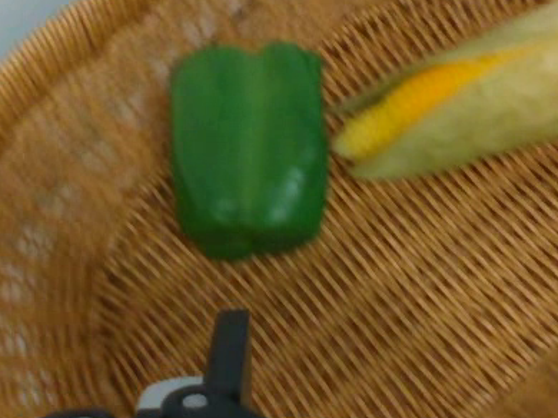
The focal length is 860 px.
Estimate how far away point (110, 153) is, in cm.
37.1
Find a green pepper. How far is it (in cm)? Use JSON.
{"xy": [248, 151], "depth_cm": 31.4}
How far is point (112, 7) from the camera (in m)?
0.34
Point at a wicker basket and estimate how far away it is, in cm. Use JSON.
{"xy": [13, 235], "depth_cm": 34.5}
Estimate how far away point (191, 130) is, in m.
0.32
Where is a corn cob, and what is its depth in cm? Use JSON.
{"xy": [555, 78], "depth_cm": 31.4}
